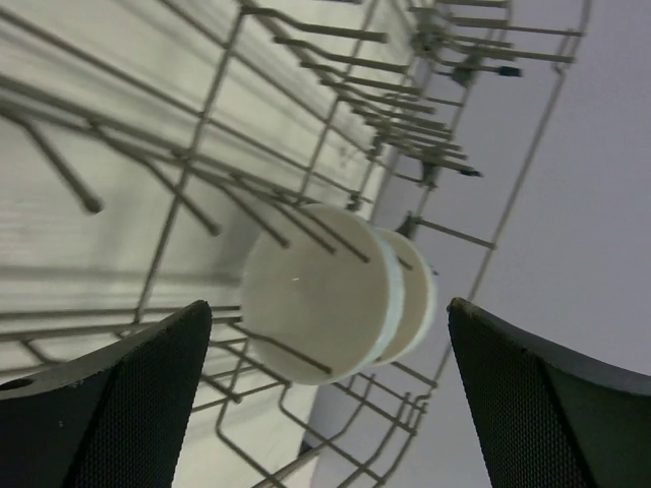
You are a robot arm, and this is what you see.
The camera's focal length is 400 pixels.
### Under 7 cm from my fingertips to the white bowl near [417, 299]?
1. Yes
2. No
2

